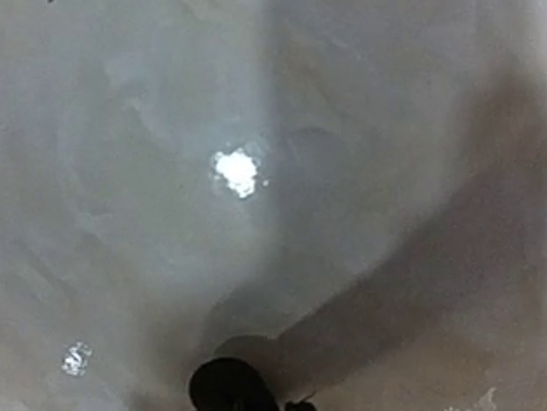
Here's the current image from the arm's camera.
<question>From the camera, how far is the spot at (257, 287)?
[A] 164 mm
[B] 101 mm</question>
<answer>B</answer>
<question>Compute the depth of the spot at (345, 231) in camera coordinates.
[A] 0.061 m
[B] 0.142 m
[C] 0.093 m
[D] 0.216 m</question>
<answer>C</answer>
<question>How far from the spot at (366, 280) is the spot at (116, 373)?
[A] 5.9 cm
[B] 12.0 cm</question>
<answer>A</answer>
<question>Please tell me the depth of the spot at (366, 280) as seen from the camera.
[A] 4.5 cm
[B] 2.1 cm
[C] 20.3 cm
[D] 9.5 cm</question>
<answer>D</answer>
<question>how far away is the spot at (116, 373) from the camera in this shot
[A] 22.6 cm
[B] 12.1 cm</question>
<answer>B</answer>
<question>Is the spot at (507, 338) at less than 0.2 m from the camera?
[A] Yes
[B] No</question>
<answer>A</answer>
